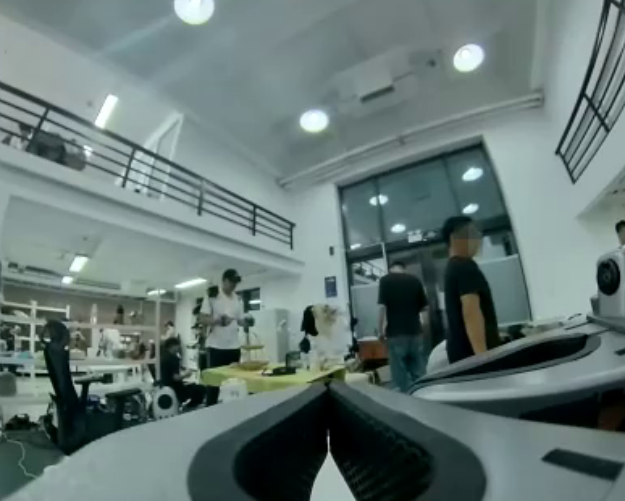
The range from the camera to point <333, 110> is 489.3 centimetres.
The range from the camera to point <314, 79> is 425.4 centimetres.
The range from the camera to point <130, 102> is 418.9 centimetres.
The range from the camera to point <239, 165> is 536.6 centimetres.
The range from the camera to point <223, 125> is 489.8 centimetres.
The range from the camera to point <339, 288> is 534.3 centimetres.
